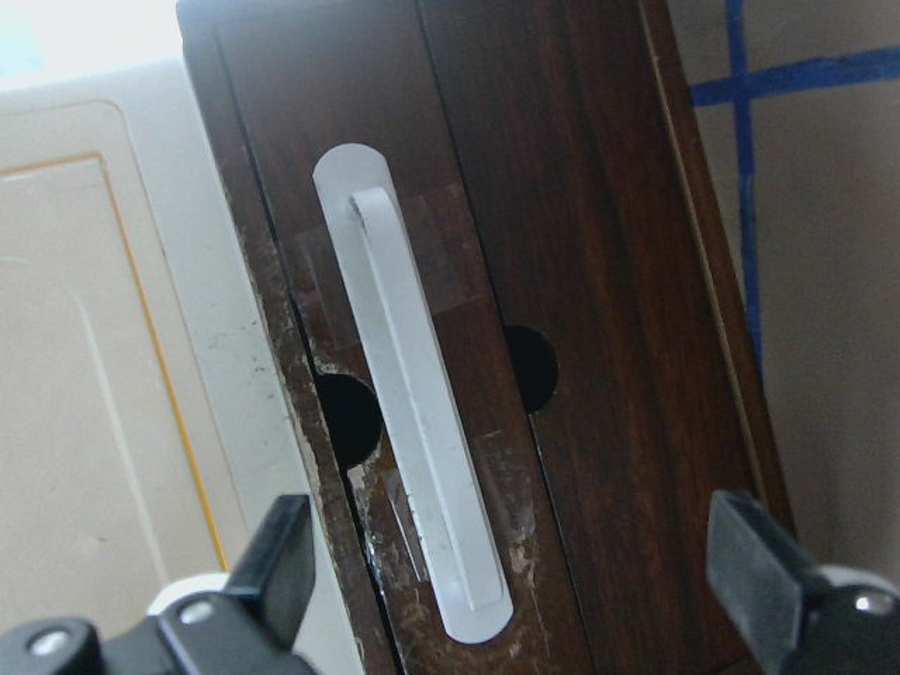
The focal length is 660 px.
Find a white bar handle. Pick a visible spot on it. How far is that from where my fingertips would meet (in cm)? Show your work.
Where the fingertips would meet: at (508, 494), depth: about 15.9 cm
White bar handle: at (352, 176), depth: about 25.5 cm
Ahead = object depth - fingertip depth = 25.5 - 15.9 = 9.6 cm
Right of the fingertips: about -5.4 cm
Down from the fingertips: about -10.0 cm
Total distance = sqrt(ahead^2 + right^2 + down^2) = sqrt(9.6^2 + (-5.4)^2 + (-10.0)^2) = 14.9 cm
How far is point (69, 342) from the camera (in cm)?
24.4
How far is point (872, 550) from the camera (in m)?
0.272
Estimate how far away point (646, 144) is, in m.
0.290
